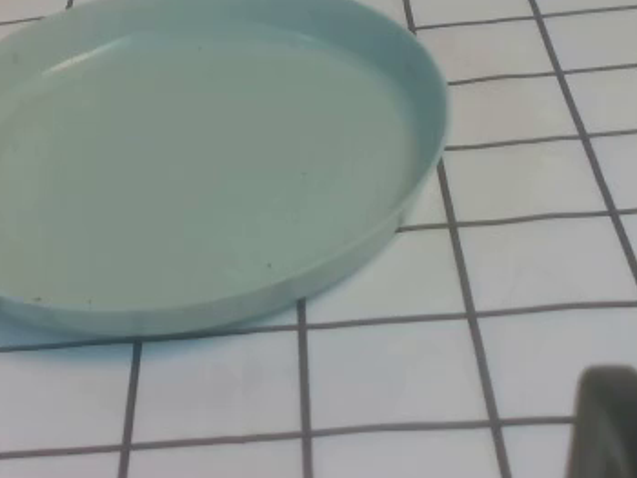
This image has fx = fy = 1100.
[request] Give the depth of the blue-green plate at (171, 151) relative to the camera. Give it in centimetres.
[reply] 39cm
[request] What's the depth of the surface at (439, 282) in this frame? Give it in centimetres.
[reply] 33cm
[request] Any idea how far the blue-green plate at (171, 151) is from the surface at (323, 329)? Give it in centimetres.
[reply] 10cm
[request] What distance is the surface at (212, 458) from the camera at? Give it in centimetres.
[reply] 29cm
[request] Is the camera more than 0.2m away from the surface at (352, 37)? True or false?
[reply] true
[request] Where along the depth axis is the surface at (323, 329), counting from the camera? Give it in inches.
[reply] 13in
